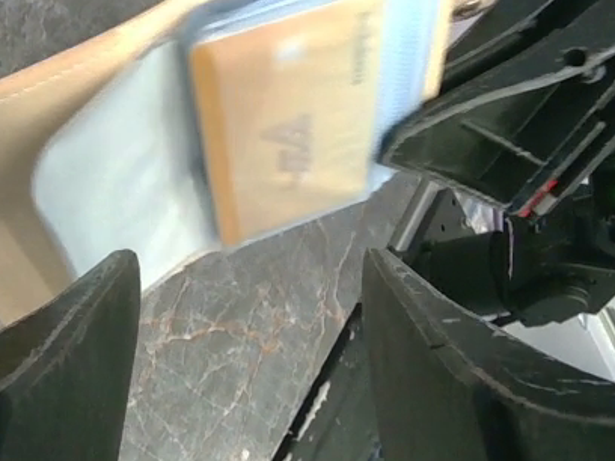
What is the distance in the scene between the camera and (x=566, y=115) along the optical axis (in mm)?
253

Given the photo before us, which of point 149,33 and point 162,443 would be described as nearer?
point 149,33

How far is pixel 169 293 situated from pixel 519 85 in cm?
19.4

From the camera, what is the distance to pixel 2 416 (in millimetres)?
72

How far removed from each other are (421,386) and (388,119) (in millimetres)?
129

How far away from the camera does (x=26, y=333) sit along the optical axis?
95 millimetres

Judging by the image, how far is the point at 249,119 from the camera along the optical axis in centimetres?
18.0

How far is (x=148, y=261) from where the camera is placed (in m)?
0.189

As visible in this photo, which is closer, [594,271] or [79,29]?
[79,29]

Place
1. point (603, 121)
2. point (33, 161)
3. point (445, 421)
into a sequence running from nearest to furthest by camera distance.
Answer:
point (445, 421), point (33, 161), point (603, 121)

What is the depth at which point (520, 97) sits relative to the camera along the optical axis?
0.804 ft

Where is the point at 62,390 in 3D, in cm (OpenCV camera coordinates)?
(-3.5, 2.3, 9.2)

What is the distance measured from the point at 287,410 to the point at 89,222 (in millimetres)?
246

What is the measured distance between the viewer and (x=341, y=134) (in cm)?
20.3

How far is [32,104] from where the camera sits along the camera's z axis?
0.455ft

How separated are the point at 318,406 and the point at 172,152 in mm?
262

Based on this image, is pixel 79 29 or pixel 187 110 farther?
pixel 79 29

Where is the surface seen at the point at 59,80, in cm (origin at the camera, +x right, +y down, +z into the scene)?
(-5.5, -3.3, 13.8)

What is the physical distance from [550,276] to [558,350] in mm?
326

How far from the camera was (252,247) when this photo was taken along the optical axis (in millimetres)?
386

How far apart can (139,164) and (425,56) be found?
0.094 m

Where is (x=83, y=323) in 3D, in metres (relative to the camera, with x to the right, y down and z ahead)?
(-0.035, 0.015, 0.102)

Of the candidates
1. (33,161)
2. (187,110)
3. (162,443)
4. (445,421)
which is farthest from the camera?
(162,443)
